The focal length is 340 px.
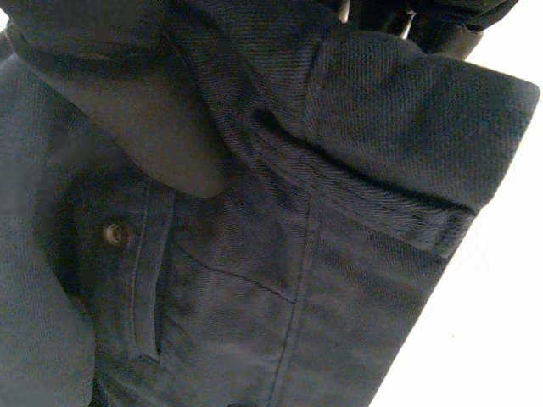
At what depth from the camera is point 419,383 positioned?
559 millimetres

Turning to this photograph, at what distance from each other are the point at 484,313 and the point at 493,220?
0.557 feet

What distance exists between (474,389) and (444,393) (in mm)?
83

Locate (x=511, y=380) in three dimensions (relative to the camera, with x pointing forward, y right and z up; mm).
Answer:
(572, 419, -311)

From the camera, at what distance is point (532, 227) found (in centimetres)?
57.1

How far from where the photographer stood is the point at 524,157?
583 mm

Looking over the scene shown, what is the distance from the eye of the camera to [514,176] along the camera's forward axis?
589 millimetres

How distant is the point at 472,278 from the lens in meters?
0.613

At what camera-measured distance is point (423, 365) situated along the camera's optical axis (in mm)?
639

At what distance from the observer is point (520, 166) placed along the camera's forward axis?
0.585 metres

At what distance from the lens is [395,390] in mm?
511

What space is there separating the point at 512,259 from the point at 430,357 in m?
0.237

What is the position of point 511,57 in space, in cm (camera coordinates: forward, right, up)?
(48.9, 35.9, 21.2)

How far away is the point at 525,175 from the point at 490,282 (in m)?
0.199

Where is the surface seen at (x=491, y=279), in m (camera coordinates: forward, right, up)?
(0.597, 0.402, -0.142)

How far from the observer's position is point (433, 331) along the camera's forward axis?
642 millimetres

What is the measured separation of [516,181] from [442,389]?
38.9cm

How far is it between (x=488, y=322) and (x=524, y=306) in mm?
64
